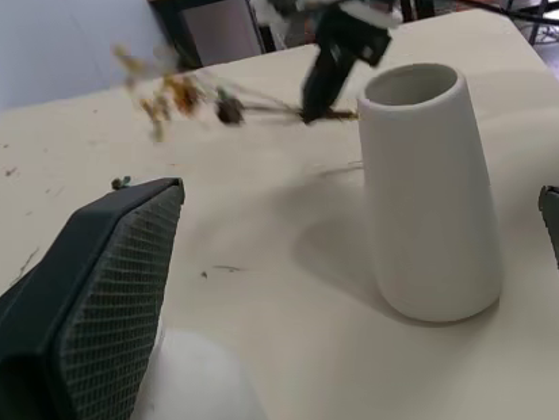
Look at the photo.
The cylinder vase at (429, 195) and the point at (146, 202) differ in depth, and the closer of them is the point at (146, 202).
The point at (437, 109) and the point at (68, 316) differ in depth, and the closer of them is the point at (68, 316).
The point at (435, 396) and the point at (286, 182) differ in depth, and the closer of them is the point at (435, 396).
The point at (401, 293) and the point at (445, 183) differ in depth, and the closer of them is the point at (445, 183).
